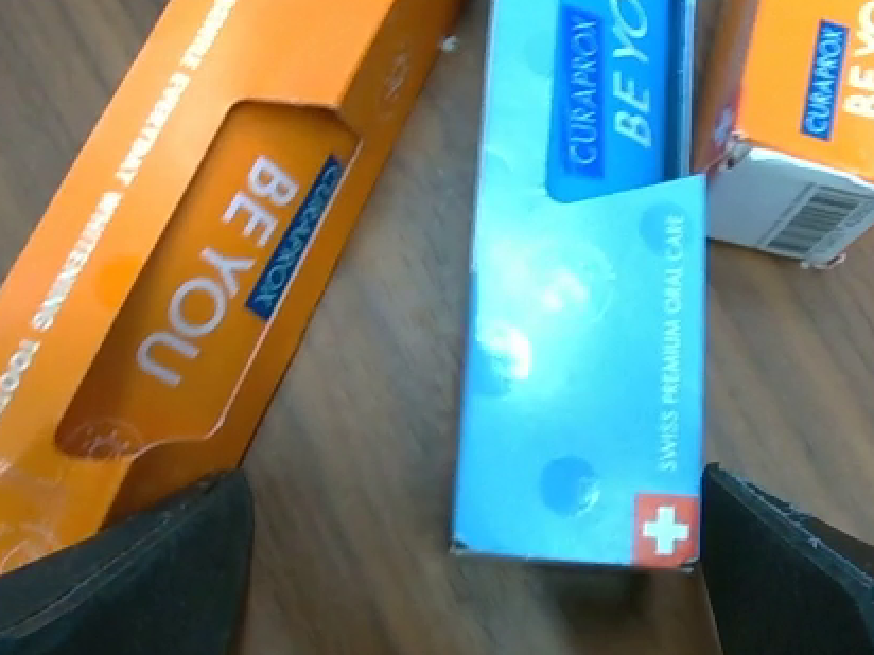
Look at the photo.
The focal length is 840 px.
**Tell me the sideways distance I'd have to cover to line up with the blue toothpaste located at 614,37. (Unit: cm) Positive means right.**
+2.6

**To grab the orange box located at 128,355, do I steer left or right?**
left

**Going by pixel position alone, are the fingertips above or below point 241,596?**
above

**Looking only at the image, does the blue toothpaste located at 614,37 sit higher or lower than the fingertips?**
higher

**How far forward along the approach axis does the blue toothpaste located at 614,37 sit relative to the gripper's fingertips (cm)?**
6.0

